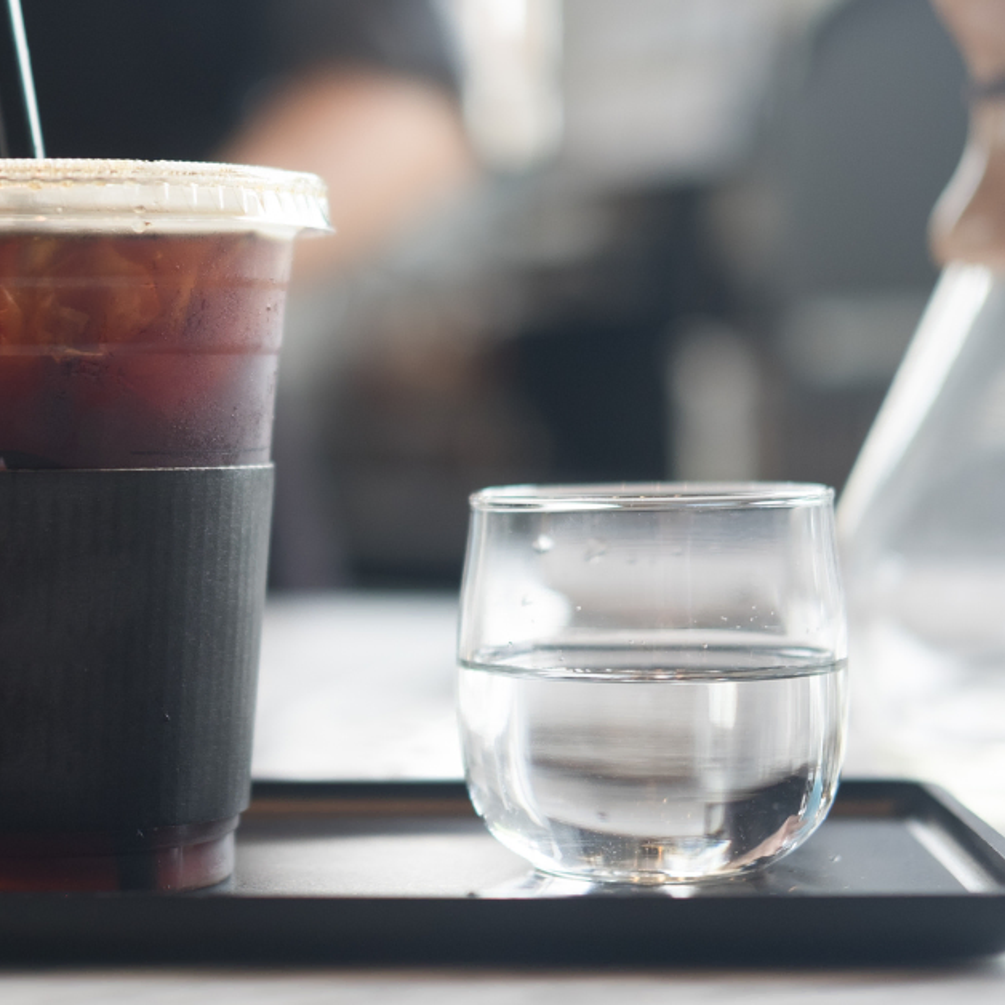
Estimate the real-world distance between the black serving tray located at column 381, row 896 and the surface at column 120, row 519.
7.9 cm

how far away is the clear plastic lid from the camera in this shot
45.1 cm

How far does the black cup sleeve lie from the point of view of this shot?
45.2 cm

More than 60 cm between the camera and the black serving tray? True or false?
false

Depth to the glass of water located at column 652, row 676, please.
44.7 cm

